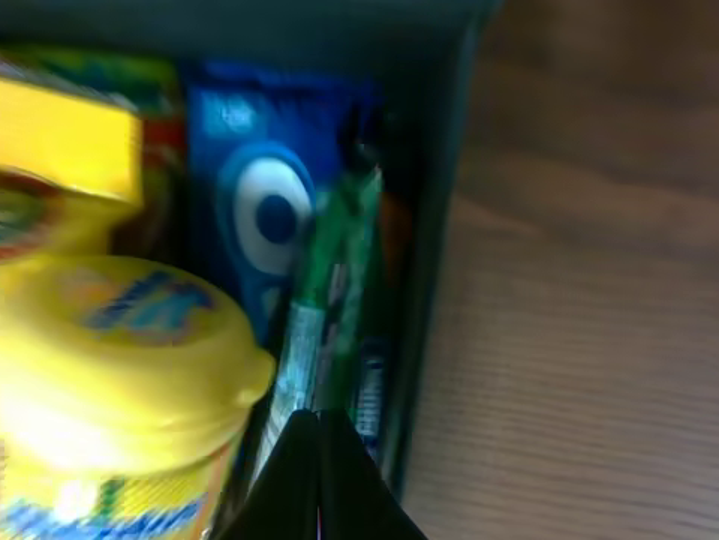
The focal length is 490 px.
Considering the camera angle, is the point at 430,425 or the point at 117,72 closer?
the point at 117,72

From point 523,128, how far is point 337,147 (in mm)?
63

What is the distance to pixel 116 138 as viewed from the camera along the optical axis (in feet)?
0.376

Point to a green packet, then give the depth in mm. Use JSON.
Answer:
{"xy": [324, 314], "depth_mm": 128}

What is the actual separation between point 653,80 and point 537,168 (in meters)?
0.042

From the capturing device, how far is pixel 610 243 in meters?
0.164

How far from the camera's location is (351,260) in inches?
5.08

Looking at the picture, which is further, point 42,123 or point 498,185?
point 498,185

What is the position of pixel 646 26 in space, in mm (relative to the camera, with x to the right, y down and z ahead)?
(86, -73, 154)

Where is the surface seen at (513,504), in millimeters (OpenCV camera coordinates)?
(54, 84, 179)

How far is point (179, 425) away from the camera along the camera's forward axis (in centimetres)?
9.1

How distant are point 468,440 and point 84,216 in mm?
142

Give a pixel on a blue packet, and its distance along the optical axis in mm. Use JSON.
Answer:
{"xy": [271, 195], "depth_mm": 131}

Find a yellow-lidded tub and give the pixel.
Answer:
(114,374)

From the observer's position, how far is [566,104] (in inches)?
6.18

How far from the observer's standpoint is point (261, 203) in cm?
13.1

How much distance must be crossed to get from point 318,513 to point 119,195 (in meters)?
0.093

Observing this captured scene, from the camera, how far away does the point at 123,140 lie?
0.115 metres

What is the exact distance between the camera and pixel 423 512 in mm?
180

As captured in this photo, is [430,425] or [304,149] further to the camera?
[430,425]
